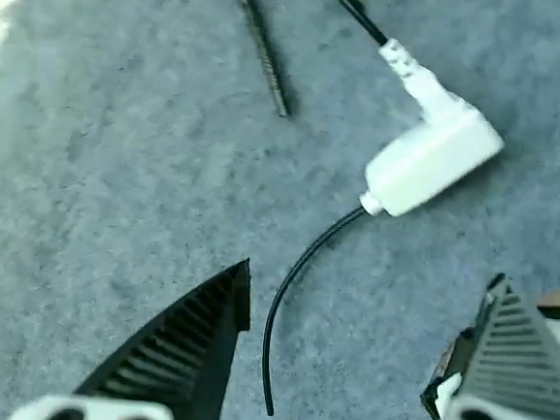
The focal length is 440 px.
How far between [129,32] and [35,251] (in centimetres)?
12.4

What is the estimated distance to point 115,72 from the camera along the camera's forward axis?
196mm

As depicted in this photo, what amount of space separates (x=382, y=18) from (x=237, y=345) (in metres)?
0.173

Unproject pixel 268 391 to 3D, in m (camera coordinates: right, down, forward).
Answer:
(-0.006, 0.099, 0.239)

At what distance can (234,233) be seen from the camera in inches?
8.43

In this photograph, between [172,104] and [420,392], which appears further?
[420,392]

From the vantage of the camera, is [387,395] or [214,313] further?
[387,395]

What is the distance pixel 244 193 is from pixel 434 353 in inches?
4.99

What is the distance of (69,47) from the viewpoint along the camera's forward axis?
0.195 metres

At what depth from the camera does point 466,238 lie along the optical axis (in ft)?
0.662

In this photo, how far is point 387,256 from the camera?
0.209 meters

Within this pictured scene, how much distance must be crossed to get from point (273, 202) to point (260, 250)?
0.026 meters

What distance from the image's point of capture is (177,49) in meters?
0.190

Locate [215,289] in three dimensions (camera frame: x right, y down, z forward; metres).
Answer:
(-0.017, 0.021, 0.115)

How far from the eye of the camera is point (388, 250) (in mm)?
208

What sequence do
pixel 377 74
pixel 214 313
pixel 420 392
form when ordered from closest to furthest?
pixel 214 313
pixel 377 74
pixel 420 392

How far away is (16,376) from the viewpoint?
262 mm
